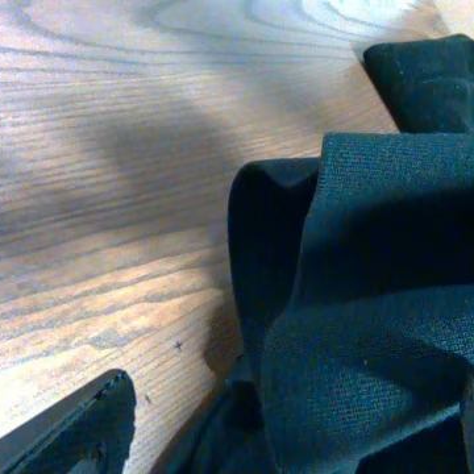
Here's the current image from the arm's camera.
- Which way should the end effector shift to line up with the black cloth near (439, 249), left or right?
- Right
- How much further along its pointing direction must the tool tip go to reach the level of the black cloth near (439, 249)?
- 0.044m
